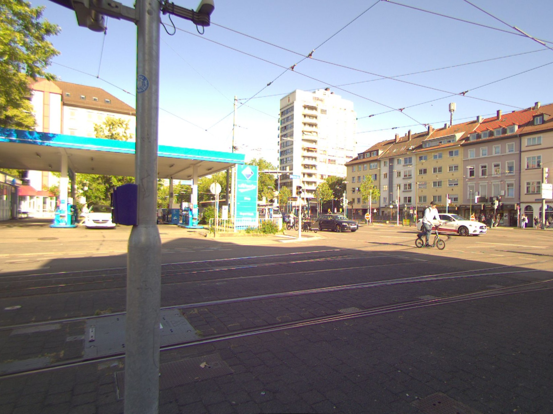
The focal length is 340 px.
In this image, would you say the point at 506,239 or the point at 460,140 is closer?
the point at 506,239

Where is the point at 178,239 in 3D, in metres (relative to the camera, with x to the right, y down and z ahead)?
(-4.36, 1.43, 15.51)

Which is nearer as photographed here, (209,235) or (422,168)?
(209,235)

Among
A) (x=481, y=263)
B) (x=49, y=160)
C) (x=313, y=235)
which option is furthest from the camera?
(x=49, y=160)

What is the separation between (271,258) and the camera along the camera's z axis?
9.51 metres

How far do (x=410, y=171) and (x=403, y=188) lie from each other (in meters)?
3.96

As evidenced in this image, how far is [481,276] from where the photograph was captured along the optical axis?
7146mm

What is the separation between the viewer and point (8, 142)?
1978 centimetres

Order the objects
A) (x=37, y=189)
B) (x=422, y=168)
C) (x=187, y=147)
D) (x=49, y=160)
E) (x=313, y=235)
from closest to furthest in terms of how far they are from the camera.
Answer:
(x=313, y=235), (x=187, y=147), (x=49, y=160), (x=37, y=189), (x=422, y=168)

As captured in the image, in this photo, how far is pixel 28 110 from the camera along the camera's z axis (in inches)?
1877

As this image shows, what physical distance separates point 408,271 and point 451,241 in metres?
9.16

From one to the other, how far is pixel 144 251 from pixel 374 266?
7.61 m

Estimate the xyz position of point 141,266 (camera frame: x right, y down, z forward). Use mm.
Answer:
(-3159, 1335, 8141)

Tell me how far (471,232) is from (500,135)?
43.4m

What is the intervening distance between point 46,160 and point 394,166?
66499 mm

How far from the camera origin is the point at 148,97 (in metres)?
1.70

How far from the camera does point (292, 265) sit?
328 inches

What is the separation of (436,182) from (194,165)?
59.4 m

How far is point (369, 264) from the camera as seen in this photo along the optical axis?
28.3 feet

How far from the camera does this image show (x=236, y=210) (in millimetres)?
19824

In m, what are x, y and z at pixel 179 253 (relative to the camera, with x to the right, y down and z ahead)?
(-3.01, 1.39, 10.75)

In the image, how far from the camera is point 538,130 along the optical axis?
1993 inches

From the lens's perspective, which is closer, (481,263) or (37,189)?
(481,263)
